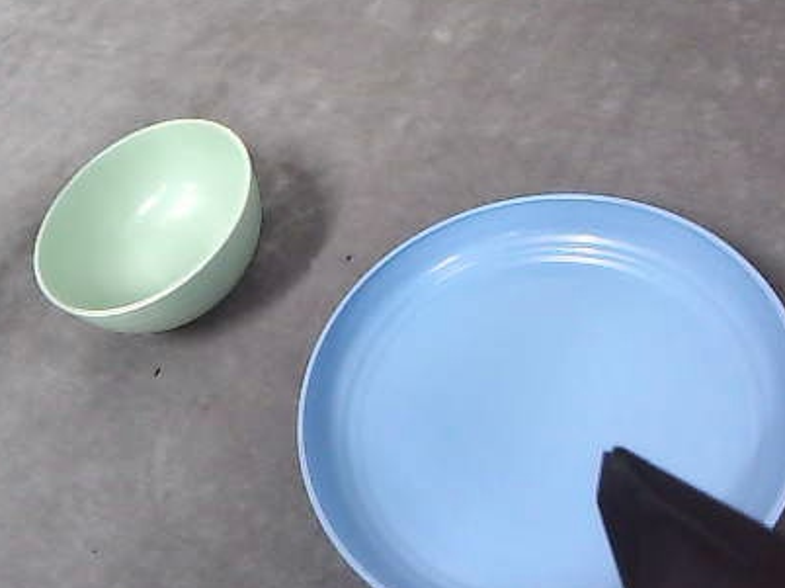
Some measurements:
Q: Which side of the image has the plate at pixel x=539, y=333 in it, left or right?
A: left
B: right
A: B: right
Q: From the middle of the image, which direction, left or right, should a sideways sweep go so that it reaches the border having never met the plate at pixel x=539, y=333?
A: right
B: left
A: B: left
